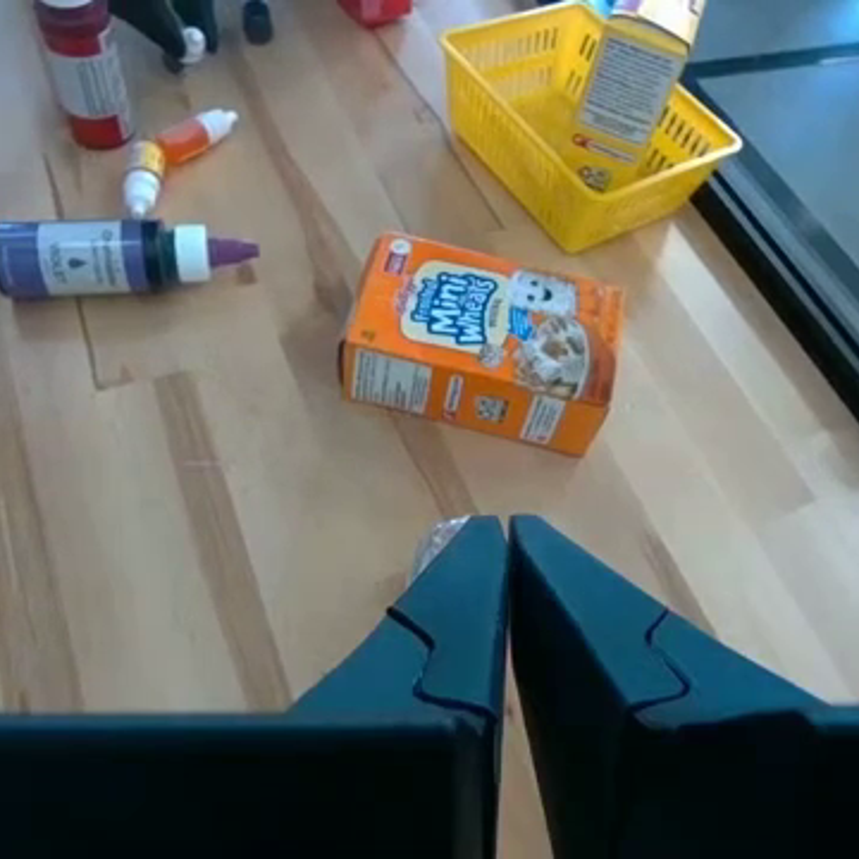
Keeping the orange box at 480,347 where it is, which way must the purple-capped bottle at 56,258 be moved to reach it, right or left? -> right
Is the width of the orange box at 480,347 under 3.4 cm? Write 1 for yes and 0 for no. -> 0
